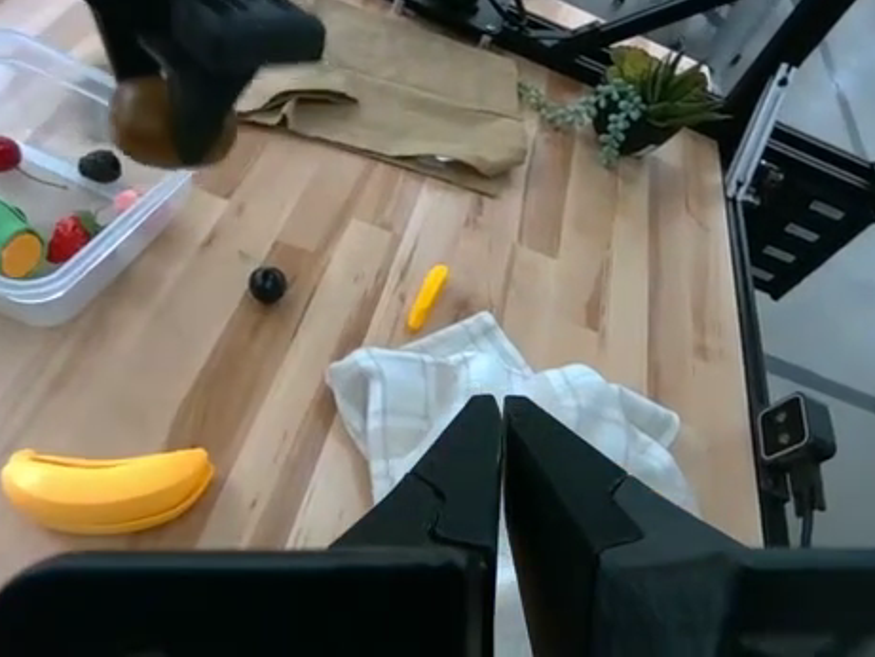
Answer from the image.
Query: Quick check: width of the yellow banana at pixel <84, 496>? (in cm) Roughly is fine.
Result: Around 4 cm
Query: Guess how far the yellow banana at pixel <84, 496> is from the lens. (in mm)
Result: Around 296 mm
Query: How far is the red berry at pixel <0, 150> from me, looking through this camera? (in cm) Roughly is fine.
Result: Around 41 cm
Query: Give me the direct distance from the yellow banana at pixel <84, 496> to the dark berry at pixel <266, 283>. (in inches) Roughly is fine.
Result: Around 7 in
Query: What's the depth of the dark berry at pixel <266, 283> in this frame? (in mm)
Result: Around 411 mm
